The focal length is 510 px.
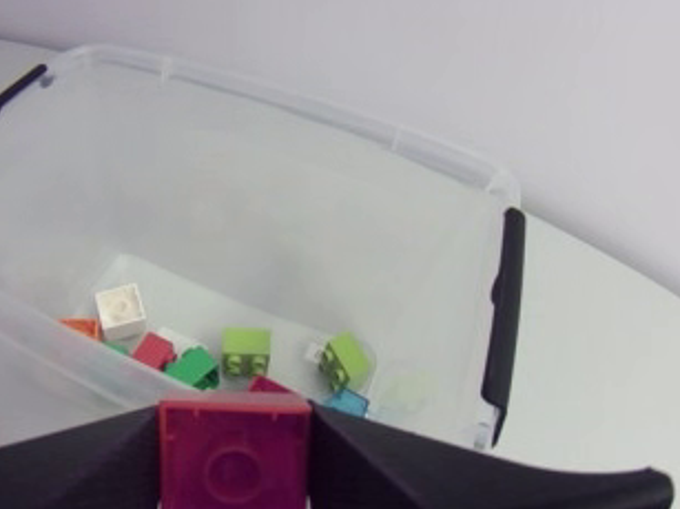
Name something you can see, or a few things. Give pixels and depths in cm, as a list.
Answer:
- container [284,102]: 26.8 cm

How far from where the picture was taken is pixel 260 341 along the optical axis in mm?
326

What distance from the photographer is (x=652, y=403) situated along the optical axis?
0.40 metres

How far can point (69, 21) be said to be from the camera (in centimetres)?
56.2

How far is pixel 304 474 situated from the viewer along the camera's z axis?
0.306 feet

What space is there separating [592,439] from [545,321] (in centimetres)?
11.6

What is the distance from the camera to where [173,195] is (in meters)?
0.33

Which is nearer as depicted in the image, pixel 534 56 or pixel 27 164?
pixel 27 164

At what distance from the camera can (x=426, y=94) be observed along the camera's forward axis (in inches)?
19.62

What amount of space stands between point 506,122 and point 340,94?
0.591 feet

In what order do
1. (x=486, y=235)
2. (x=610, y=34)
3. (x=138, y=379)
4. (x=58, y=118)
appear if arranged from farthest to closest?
(x=610, y=34) → (x=58, y=118) → (x=486, y=235) → (x=138, y=379)

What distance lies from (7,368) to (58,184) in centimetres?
14.4

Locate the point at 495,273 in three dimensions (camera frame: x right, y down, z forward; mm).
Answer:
(66, 7, 208)

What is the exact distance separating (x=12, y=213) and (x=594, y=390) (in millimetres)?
472

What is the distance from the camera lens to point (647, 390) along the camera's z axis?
41.2 centimetres

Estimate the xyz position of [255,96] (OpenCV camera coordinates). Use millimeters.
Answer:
(-44, -89, 268)

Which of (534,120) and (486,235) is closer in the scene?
(486,235)

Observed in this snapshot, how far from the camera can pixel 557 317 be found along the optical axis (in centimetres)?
44.2
